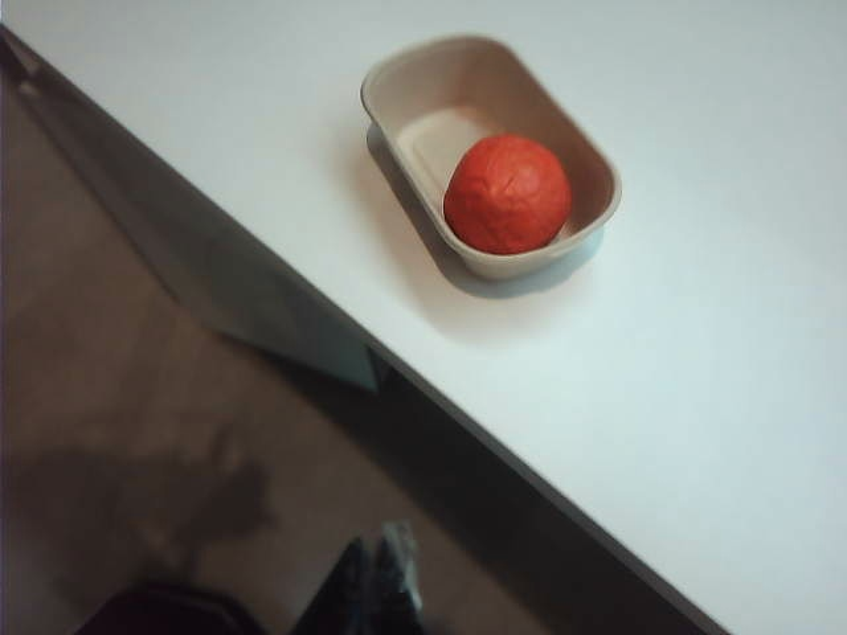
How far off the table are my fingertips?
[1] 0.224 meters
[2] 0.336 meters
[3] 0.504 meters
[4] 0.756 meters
[1]
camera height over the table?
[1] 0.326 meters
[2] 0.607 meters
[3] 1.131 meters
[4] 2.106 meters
[1]
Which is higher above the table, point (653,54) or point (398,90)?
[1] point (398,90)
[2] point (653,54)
[1]
